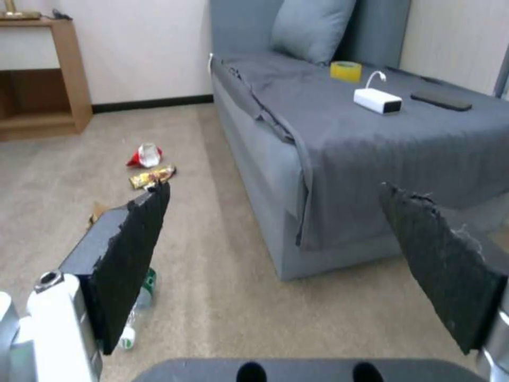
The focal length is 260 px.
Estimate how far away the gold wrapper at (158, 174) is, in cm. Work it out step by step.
Actual size ≈ 18.3 cm
Edges: (131, 183), (175, 170)
Size in pixels = √((175 − 131)² + (183 − 170)²) = 46 px
Distance from the camera = focal length × actual size ÷ size in pixels = 260 × 18.3 ÷ 46 = 103.4 cm
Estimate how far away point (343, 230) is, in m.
0.596
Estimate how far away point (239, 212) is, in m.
0.949
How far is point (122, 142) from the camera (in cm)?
139.8
